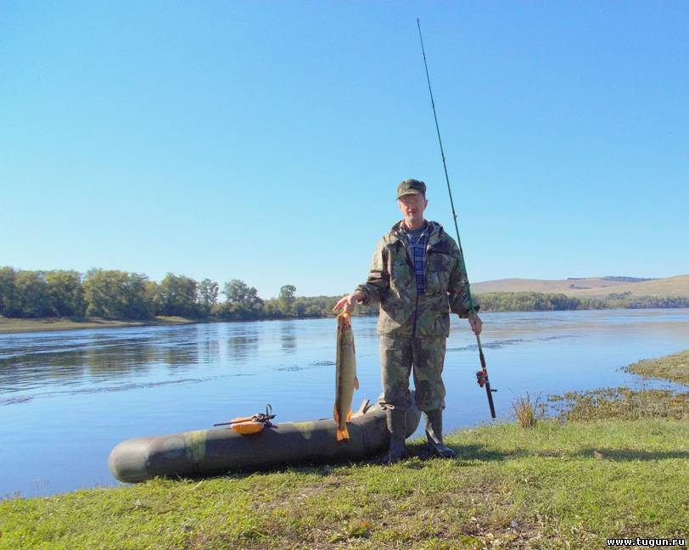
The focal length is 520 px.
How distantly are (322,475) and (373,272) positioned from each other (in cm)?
239

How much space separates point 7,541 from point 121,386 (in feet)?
51.9

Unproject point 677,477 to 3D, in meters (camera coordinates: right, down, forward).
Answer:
(3.12, 1.89, 4.83)

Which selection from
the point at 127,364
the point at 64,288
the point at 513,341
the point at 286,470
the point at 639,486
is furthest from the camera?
the point at 64,288

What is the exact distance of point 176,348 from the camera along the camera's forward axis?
35.4 metres

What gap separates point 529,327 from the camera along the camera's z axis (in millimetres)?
52406

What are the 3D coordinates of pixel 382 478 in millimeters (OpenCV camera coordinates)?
(392, 2112, 5367)

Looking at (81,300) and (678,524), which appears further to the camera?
(81,300)

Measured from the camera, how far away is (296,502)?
473 centimetres

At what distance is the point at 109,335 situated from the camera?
5225 centimetres

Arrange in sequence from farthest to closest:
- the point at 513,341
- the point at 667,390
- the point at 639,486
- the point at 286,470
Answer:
the point at 513,341
the point at 667,390
the point at 286,470
the point at 639,486

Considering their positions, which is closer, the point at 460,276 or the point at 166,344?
the point at 460,276

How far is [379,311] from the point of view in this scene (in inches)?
250

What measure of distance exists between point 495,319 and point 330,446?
7185cm

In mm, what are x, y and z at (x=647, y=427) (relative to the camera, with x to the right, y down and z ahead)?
(4888, 2454, 8320)

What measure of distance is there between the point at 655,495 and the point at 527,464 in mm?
1313

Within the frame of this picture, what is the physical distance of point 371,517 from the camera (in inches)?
172

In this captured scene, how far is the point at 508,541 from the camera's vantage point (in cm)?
389

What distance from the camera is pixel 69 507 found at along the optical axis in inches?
195

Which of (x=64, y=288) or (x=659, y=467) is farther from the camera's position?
(x=64, y=288)

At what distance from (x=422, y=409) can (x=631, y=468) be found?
226cm

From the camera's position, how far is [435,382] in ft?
20.2

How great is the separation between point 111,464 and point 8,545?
6.23ft
